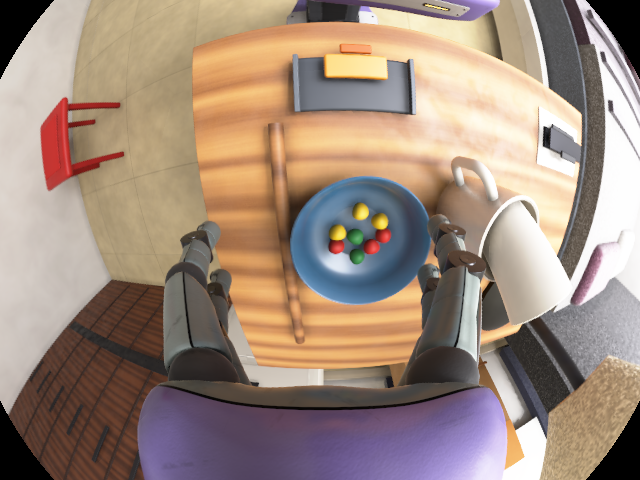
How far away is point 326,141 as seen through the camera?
0.204 meters

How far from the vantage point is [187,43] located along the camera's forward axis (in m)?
0.646

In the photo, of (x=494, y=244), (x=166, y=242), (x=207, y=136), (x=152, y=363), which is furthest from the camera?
(x=166, y=242)

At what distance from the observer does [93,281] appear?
112.4 centimetres

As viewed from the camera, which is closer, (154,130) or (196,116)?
(196,116)

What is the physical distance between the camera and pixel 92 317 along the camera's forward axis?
89.9 centimetres

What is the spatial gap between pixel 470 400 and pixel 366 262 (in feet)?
0.757

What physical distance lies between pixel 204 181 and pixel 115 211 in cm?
160.9

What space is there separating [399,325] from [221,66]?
1.425 ft

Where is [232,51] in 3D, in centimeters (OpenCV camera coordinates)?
(-9.4, -20.3, 15.6)

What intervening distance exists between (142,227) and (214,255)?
603 mm

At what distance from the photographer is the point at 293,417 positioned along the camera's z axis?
2.5 cm

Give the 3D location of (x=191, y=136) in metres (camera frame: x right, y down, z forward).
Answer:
(-0.667, -0.537, 0.893)

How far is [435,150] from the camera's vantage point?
0.665ft

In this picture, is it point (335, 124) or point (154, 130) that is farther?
point (154, 130)

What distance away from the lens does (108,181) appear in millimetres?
966

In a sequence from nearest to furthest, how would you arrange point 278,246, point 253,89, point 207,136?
1. point 253,89
2. point 207,136
3. point 278,246

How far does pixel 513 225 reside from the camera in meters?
0.127

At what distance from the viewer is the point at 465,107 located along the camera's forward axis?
0.176m

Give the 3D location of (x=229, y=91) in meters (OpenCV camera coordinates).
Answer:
(-0.096, -0.158, 0.178)

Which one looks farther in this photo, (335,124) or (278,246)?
(278,246)

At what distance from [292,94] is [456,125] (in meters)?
0.184

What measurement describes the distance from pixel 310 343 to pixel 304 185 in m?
0.261
